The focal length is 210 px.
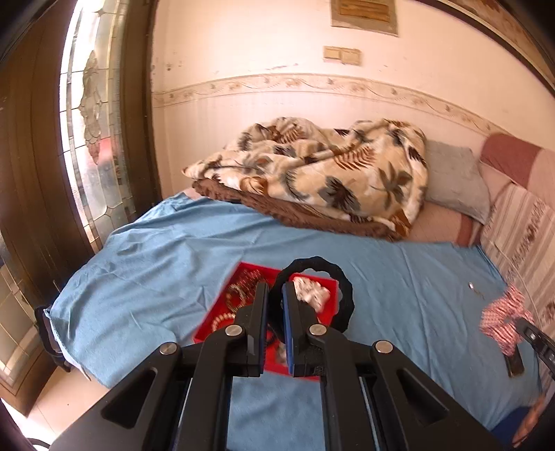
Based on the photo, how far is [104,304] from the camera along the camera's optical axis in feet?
1.204

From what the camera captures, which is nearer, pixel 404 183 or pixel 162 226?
pixel 404 183

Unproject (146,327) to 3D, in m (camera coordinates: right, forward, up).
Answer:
(-0.262, 0.345, -0.192)

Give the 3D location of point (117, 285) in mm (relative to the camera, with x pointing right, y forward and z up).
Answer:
(-410, 426, -136)

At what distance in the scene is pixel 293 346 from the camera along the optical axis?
7.1 cm

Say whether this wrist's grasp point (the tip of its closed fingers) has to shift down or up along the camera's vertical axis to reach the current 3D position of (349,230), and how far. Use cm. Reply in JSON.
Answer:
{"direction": "up", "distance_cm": 4.4}

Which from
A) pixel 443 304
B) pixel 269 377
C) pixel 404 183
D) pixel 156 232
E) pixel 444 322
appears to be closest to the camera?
pixel 269 377

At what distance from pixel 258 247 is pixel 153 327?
36.3 cm

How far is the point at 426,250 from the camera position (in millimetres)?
624

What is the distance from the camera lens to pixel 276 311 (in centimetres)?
11.6

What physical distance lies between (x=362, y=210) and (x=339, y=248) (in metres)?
0.153

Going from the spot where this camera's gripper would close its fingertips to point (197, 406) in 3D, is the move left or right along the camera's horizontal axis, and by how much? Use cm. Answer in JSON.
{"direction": "left", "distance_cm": 2.2}

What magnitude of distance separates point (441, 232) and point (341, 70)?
816 mm

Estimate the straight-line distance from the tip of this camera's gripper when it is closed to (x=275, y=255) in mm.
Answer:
462

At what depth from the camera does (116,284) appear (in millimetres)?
427

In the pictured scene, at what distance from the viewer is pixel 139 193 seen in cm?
104.9

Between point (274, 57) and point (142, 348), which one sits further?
point (274, 57)

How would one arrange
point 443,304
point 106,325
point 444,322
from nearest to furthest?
point 106,325 → point 444,322 → point 443,304

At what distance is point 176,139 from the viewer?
111.4 cm

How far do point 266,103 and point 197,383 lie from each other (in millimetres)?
1075

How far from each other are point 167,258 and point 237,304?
264 mm

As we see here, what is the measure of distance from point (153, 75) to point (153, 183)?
2.252 feet

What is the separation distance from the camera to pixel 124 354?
0.283 metres

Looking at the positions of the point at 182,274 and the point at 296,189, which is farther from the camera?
the point at 296,189

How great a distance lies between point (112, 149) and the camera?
2.581ft

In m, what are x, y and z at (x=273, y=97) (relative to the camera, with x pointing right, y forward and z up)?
(-0.013, 0.869, 0.643)

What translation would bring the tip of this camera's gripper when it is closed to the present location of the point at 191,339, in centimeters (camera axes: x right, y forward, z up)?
(-15.7, 21.2, -16.5)
